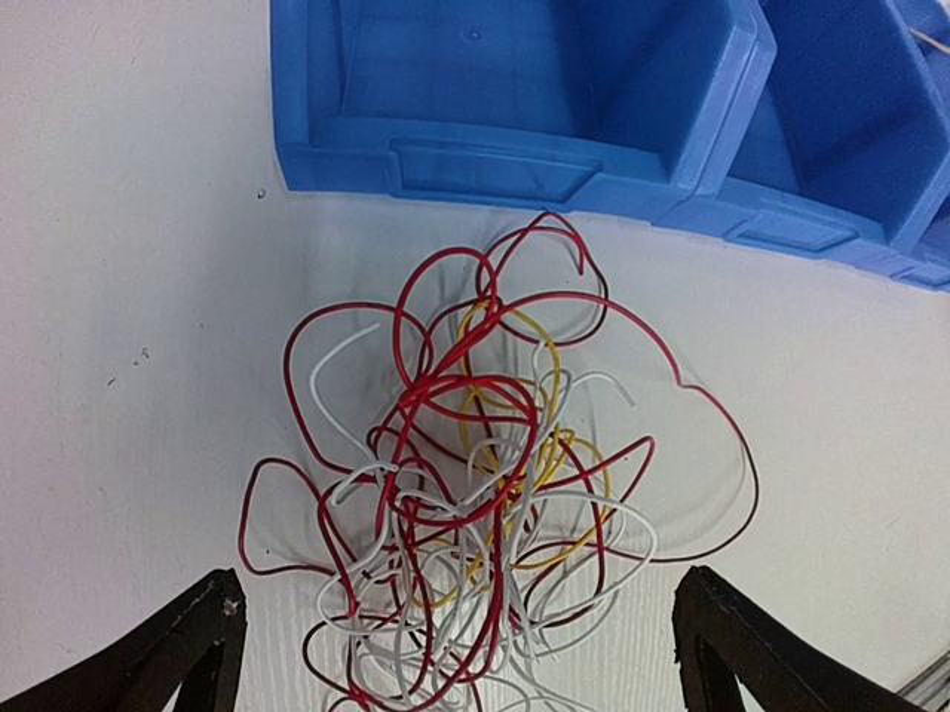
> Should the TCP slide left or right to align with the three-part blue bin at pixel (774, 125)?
right
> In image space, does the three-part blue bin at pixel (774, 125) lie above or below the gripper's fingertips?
above
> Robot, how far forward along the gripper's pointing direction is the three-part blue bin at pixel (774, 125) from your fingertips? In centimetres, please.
23.9 centimeters
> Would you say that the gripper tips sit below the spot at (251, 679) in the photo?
no
